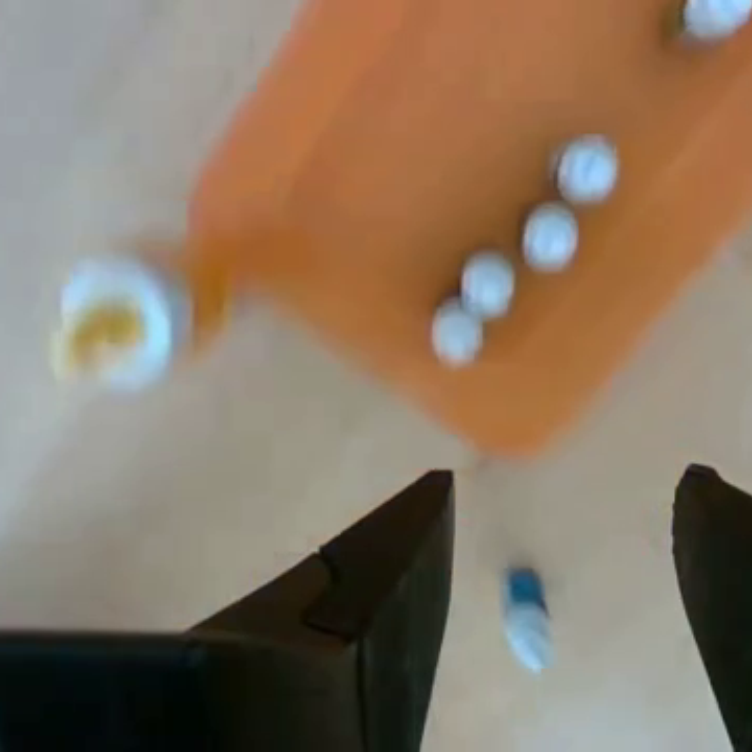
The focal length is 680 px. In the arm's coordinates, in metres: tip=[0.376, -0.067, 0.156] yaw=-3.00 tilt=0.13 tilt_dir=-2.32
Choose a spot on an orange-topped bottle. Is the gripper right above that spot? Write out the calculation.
Orange-topped bottle: at (115, 324)
Spot straight below the gripper: (469, 328)
Offset right in the image ≈ -0.090 m
Offset up in the image ≈ 0.019 m
Image right, in the arm's axes = (cos(yaw), sin(yaw)) = (cos(-3.00), sin(-3.00)) = (-0.990, -0.141)
Image up, in the arm's axes = (-sin(yaw), cos(yaw)) = (0.141, -0.990)
Move = offset right × image right + offset up × image up = -0.090 × (-0.990, -0.141) + 0.019 × (0.141, -0.990) = (0.092, -0.006) m
Target = tip + move = (0.376, -0.067) + (0.092, -0.006) = (0.468, -0.073) m
Length of the move = √(0.092² + (-0.006)²) = 0.092 m
Lined up (within 0.02 m)? 0.092 ≥ 0.02, so no
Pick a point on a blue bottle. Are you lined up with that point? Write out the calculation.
Blue bottle: at (525, 619)
Spot straight below the gripper: (469, 328)
Offset right in the image ≈ 0.021 m
Offset up in the image ≈ -0.119 m
Image right, in the arm's axes = (cos(yaw), sin(yaw)) = (cos(-3.00), sin(-3.00)) = (-0.990, -0.141)
Image up, in the arm's axes = (-sin(yaw), cos(yaw)) = (0.141, -0.990)
Move = offset right × image right + offset up × image up = 0.021 × (-0.990, -0.141) + (-0.119) × (0.141, -0.990) = (-0.038, 0.115) m
Target = tip + move = (0.376, -0.067) + (-0.038, 0.115) = (0.338, 0.048) m
Length of the move = √((-0.038)² + 0.115²) = 0.121 m
Lined up (within 0.02 m)? 0.121 ≥ 0.02, so no
